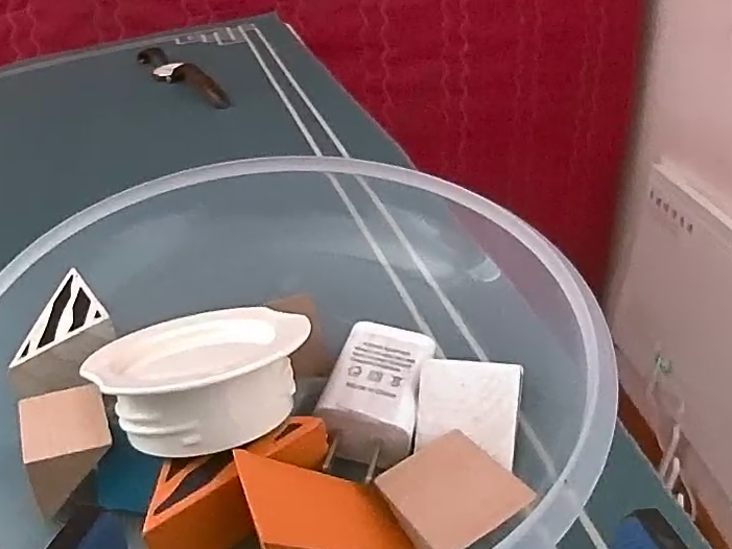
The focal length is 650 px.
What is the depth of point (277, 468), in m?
0.16
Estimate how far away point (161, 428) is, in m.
0.16
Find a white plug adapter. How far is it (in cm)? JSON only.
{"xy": [378, 390], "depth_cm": 19.4}
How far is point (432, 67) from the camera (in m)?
0.73
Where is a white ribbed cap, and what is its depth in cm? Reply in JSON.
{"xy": [201, 381], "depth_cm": 15.5}
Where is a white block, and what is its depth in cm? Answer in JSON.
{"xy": [468, 407], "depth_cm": 18.8}
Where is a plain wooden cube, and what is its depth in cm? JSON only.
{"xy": [64, 431], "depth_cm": 17.3}
